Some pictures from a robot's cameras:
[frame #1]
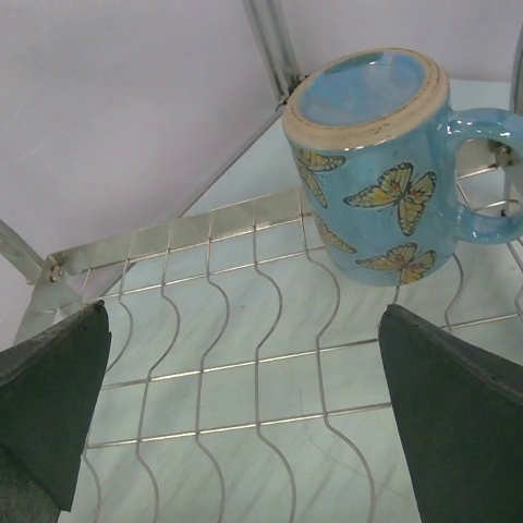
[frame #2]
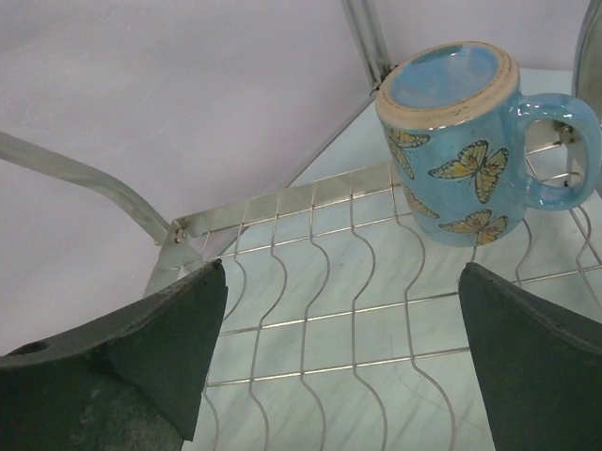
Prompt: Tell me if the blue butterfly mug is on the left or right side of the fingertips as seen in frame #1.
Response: right

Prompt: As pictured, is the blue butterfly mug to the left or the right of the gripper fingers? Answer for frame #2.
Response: right

